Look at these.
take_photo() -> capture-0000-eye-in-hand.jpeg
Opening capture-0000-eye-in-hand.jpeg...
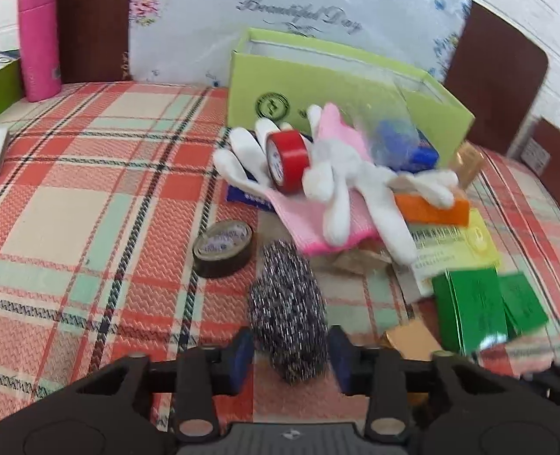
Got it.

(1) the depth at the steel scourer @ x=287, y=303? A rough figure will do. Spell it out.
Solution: One hundred forty-six millimetres
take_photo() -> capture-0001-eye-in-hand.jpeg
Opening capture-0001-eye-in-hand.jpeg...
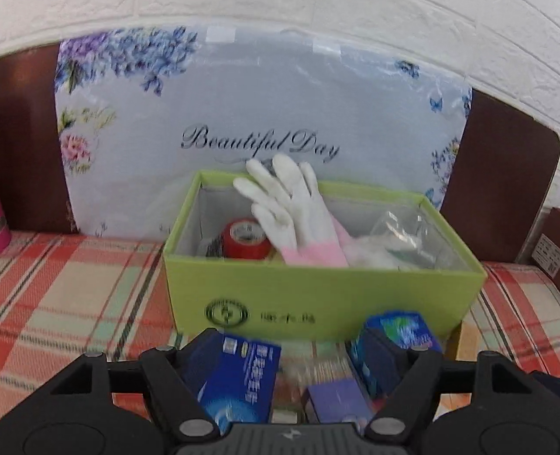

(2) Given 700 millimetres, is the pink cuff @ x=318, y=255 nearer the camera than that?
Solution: Yes
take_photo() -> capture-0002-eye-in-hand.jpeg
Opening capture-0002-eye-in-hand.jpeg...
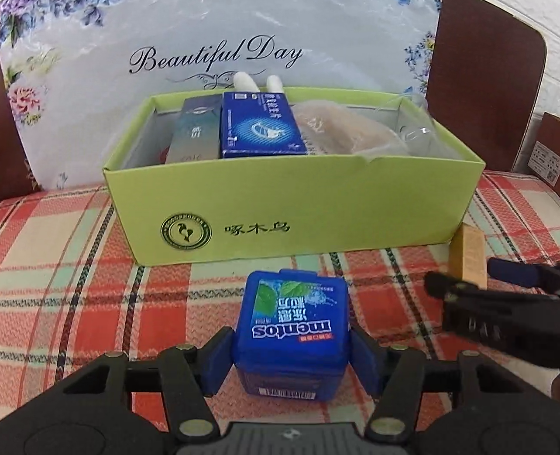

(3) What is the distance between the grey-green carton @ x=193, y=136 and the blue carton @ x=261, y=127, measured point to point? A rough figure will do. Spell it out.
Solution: Fifty-two millimetres
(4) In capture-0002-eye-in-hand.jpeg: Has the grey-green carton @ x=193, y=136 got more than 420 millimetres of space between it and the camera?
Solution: No
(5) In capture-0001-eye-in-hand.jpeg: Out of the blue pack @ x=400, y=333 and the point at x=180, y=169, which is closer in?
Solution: The blue pack @ x=400, y=333
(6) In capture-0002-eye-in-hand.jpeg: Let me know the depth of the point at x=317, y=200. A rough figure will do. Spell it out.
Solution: Two hundred eighteen millimetres
